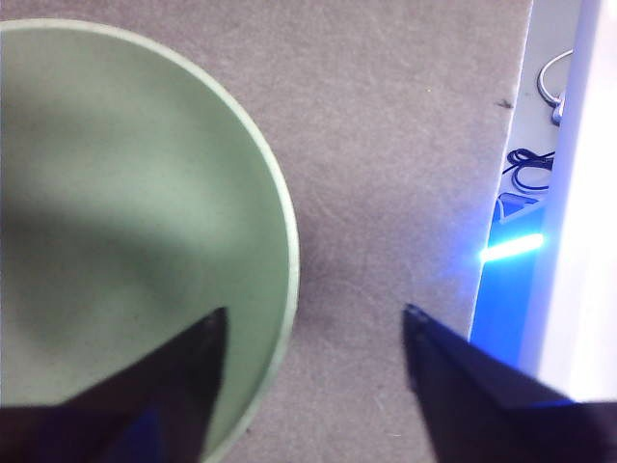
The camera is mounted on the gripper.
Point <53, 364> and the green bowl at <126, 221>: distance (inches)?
About 2.9 inches, straight-line.

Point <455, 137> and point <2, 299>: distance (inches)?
About 9.9 inches, straight-line.

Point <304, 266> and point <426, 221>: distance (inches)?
About 3.0 inches, straight-line.

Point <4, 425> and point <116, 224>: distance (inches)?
About 6.8 inches, straight-line.

